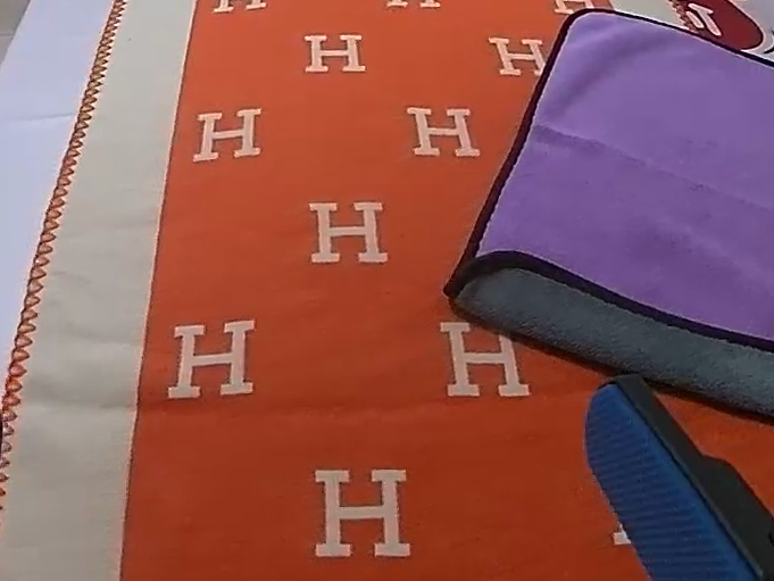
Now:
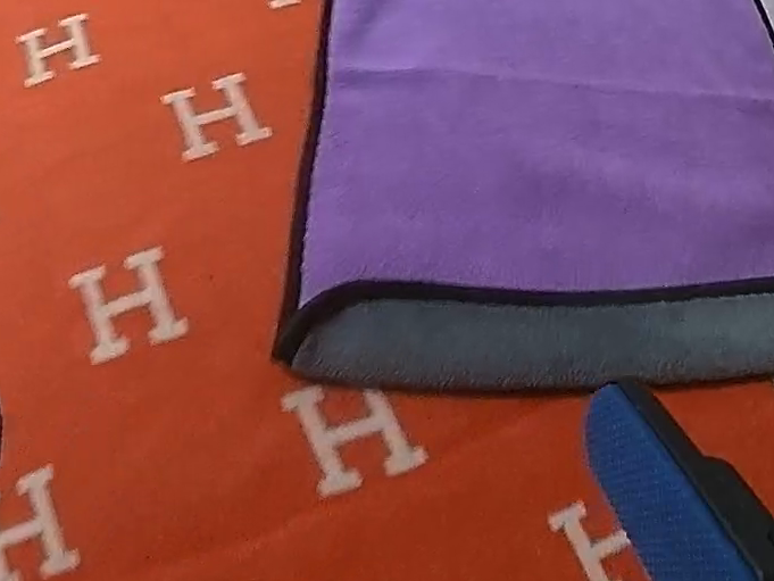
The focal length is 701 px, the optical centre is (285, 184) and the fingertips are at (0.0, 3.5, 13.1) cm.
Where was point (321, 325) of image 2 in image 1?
[482, 277]
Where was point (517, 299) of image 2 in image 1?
[621, 303]
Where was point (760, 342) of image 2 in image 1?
out of view
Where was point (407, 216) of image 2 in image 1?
[557, 232]
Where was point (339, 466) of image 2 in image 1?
[466, 379]
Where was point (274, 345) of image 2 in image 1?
[446, 284]
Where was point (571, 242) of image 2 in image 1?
[668, 283]
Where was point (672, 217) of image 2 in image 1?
[747, 293]
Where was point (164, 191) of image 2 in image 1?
[393, 168]
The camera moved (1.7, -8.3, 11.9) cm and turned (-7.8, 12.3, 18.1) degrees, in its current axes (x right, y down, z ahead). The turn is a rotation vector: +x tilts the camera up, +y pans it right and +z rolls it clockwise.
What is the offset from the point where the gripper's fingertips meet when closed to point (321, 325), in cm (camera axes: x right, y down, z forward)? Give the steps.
In image 1: (482, 277)
Lens distortion: small
Without the rotation = (482, 277) rotated by (7.8, -12.3, -18.1) degrees = (332, 141)
Parallax in y = 141 - 325 = -184 px
Pixels from centre = 141 - 184 = -43 px
Depth = (focal length * move down - pixels from centre * move ahead) / parallax = (701 * (-8.3) - (-43) * 11.9) / (-184) = (-5818.3 - (-511.7)) / (-184) = -5306.6 / (-184) = 28.8 cm
Right of the camera = (x - centre x) * depth / focal length = (321 - 285) * 28.8 / 701 = 1.5 cm
Down from the camera = (y - centre y) * depth / focal length = (325 - 184) * 28.8 / 701 = 5.8 cm
Offset = (right, down, depth) - fingertips = (1.5, 5.8, 28.8) - (0.0, 3.5, 13.1) = (1.5, 2.3, 15.7) cm
Between the fingers? no
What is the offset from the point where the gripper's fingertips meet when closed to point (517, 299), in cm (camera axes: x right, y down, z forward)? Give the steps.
In image 1: (621, 303)
Lens distortion: significant, but it mostly cancels in the depth
Without the rotation = (621, 303) rotated by (7.8, -12.3, -18.1) degrees = (456, 124)
Parallax in y = 124 - 299 = -175 px
Pixels from centre = 124 - 184 = -60 px
Depth = (focal length * move down - pixels from centre * move ahead) / parallax = (701 * (-8.3) - (-60) * 11.9) / (-175) = (-5818.3 - (-714)) / (-175) = -5104.3 / (-175) = 29.2 cm
Right of the camera ~ 10.1 cm
Down from the camera ~ 5.0 cm
Offset = (right, down, depth) - fingertips = (10.1, 5.0, 29.2) - (0.0, 3.5, 13.1) = (10.1, 1.5, 16.1) cm
Between the fingers? no
